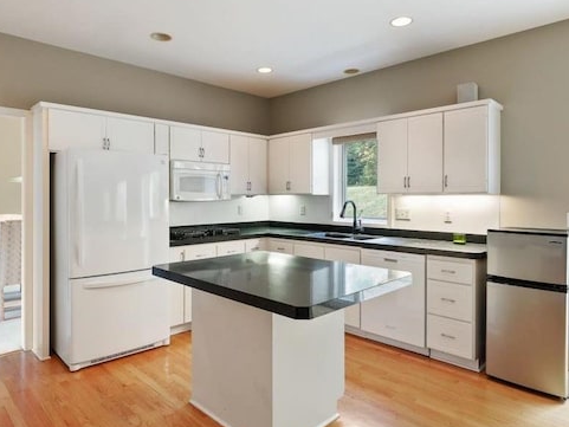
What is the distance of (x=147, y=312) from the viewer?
335cm

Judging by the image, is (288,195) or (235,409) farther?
(288,195)

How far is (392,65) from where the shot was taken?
3.99 meters

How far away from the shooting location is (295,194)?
4.81 meters

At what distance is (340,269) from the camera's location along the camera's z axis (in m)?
2.23

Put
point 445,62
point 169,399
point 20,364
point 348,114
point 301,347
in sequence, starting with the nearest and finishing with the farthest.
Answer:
point 301,347
point 169,399
point 20,364
point 445,62
point 348,114

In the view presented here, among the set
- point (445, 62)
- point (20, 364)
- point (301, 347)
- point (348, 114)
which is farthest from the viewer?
point (348, 114)

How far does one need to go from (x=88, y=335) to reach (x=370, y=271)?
2.30 meters

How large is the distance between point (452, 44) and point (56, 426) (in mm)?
4128

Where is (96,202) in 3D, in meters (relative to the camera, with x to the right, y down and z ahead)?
(-1.50, -0.09, 3.00)

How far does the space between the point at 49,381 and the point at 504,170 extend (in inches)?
156

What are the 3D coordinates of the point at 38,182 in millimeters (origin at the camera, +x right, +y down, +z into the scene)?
(-2061, -259, 3133)

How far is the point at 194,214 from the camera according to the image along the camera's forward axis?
4446mm

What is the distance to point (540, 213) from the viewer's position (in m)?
3.15

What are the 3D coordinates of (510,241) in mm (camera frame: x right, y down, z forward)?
(1601, 198, 2807)

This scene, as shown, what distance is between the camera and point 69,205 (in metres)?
2.91

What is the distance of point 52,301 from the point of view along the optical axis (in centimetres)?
324

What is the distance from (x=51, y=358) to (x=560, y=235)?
395cm

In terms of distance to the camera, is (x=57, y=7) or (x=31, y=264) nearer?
(x=57, y=7)

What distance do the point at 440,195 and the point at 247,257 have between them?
204 centimetres

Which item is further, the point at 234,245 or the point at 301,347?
the point at 234,245

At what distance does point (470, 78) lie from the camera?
3484 millimetres

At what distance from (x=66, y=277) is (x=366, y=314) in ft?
8.50
